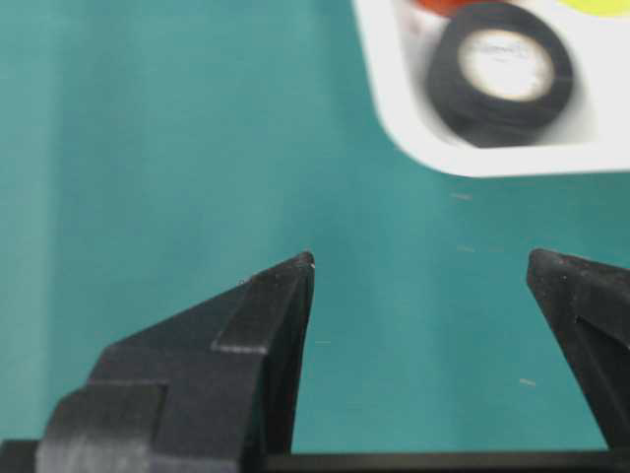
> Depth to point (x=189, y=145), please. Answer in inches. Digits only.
11.2
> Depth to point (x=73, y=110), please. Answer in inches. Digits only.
11.1
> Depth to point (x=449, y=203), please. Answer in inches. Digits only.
11.3
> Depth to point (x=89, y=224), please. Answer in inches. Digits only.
10.5
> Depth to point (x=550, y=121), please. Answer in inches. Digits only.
11.1
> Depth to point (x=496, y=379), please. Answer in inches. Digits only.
10.3
